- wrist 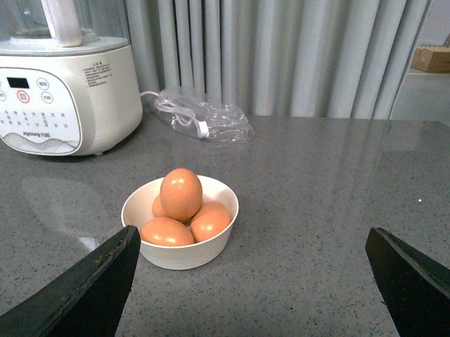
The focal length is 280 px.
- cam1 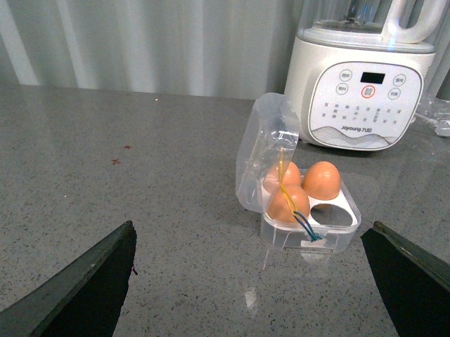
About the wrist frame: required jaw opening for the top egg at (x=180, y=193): 1.7 in
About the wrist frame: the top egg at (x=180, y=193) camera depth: 10.6 in
